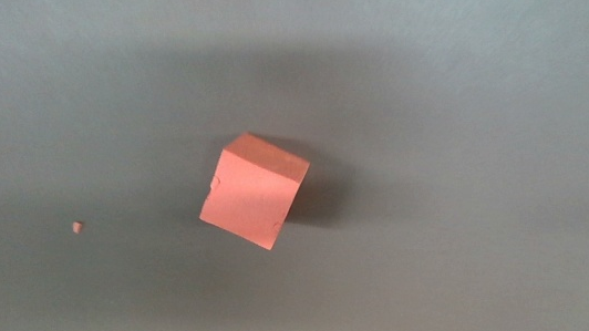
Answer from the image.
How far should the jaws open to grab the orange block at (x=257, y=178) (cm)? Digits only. 5.9
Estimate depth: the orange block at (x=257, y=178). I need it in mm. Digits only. 310
